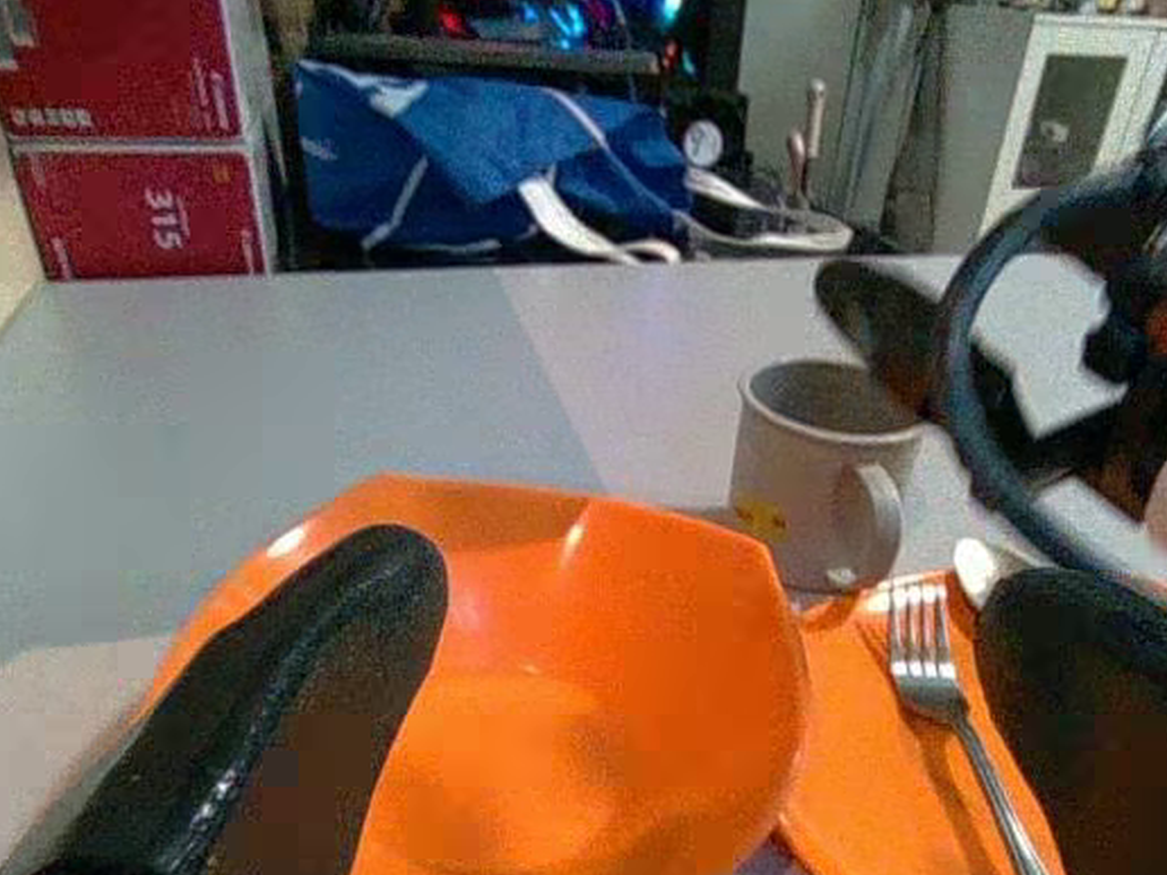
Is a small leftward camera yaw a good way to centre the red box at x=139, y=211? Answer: yes
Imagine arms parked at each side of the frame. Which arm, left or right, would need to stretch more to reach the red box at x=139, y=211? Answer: right
